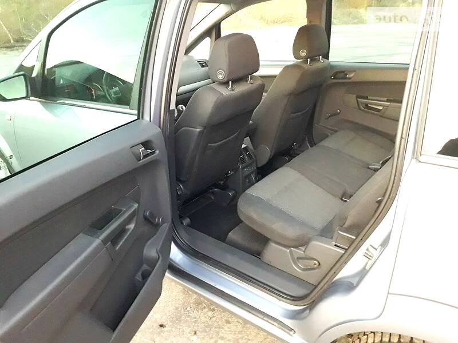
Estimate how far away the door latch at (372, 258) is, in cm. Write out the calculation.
Opposite edges: (380, 245), (365, 268)
Actual size ≈ 8.0 cm
Size in pixels = sqrt((380 - 365)^2 + (268 - 245)^2) = 27 px
Focal length ≈ 360 px
Depth = focal length * actual size / size in pixels = 360 * 8.0 / 27 = 106.7 cm
